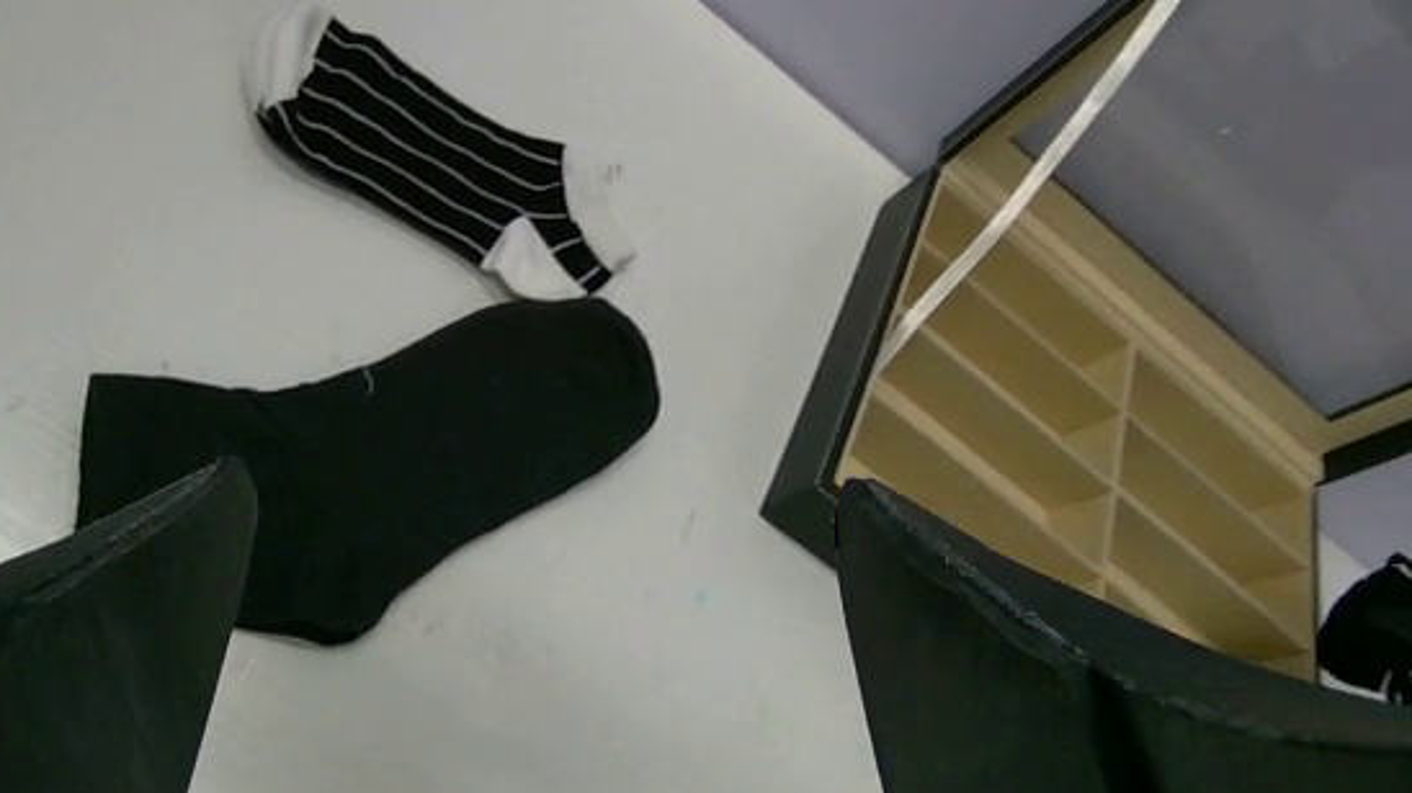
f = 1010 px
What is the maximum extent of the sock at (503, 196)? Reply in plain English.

Looks like 7.6 inches.

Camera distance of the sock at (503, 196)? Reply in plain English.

18.8 inches, roughly.

